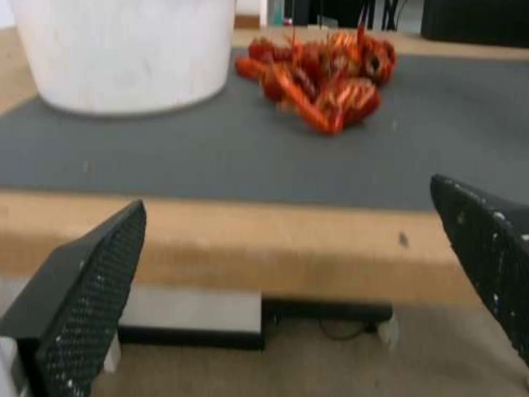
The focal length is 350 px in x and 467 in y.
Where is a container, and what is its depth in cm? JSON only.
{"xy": [128, 37], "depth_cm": 26.0}
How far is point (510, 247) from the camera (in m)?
0.081
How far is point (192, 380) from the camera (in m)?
1.016
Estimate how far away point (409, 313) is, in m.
1.225
